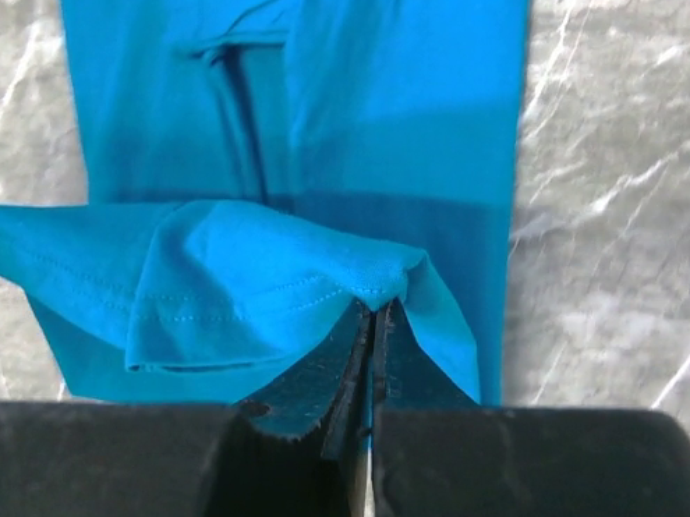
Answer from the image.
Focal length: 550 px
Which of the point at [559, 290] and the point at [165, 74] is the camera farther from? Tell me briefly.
The point at [165, 74], it's more distant.

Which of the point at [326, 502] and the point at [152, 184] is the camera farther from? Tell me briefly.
The point at [152, 184], it's more distant.

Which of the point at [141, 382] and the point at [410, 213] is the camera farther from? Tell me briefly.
The point at [141, 382], it's more distant.

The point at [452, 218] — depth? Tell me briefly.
8.8 inches from the camera.

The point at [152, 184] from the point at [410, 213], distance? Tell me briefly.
I get 5.2 inches.

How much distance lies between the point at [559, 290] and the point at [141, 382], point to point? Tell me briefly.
roughly 8.0 inches

